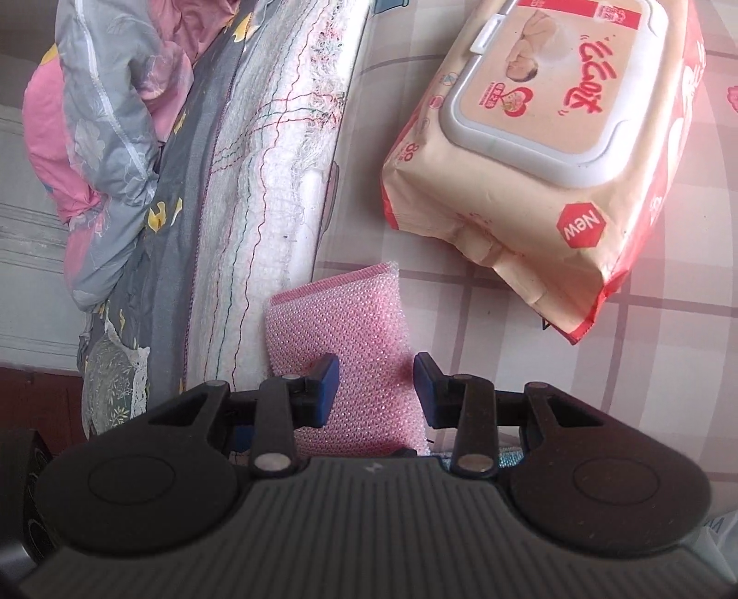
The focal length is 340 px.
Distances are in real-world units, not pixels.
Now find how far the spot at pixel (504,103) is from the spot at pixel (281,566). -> 144 mm
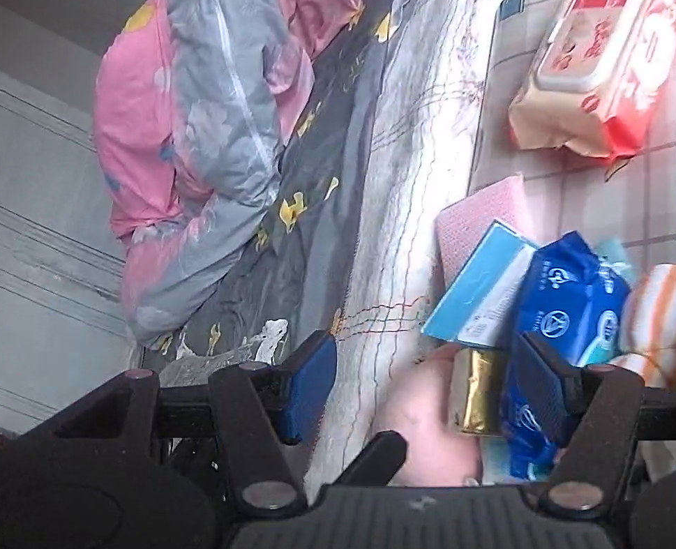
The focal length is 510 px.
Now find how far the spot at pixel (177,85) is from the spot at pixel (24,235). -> 1958 mm
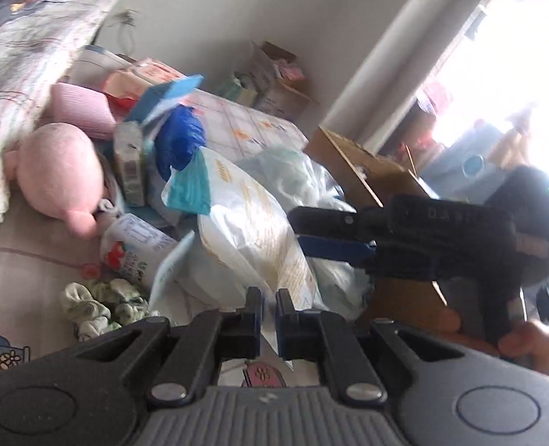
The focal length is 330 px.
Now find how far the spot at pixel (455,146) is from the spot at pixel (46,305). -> 2864 mm
